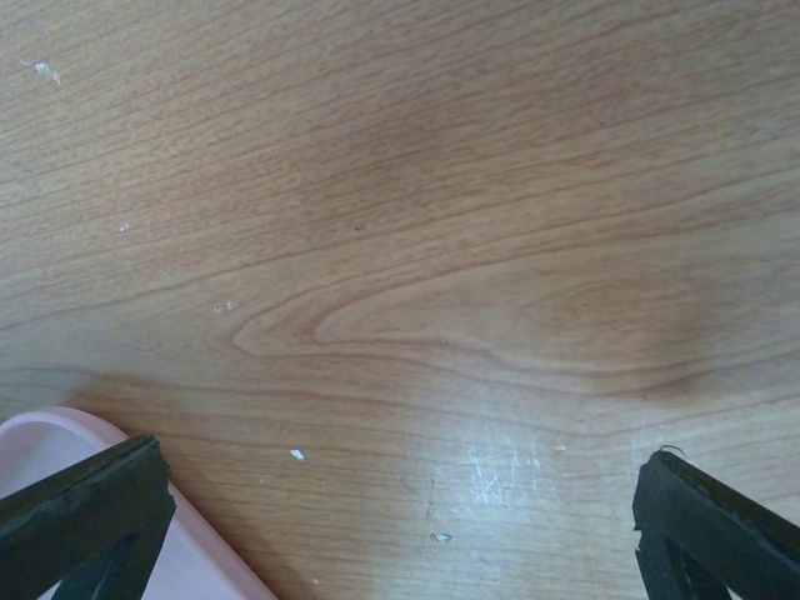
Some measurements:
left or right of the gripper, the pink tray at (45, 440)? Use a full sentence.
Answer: For alignment with the pink tray, the direction of travel is left.
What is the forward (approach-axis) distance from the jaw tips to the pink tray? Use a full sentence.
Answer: Depth-wise, along the approach, the pink tray lies in front of the fingers by 5.4cm.
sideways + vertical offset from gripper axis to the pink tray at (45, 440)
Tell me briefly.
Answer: Move the gripper 12.3cm left and 4.3cm down.
